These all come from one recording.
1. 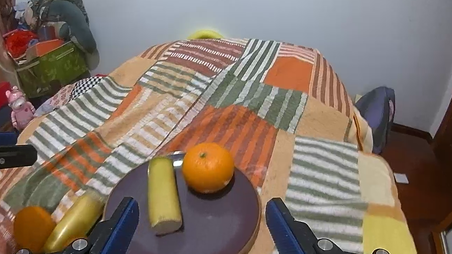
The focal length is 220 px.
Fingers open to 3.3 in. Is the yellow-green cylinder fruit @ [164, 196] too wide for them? No
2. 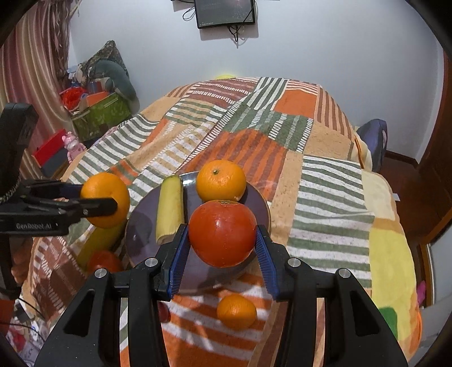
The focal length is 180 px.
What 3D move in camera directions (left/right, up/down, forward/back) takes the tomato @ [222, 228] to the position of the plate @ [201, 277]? 0.8 in left, then 2.8 in down, then 2.8 in forward
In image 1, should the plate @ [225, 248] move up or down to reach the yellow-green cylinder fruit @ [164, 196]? Up
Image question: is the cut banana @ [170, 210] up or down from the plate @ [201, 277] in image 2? Up
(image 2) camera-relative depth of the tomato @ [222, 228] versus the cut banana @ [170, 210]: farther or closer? Closer
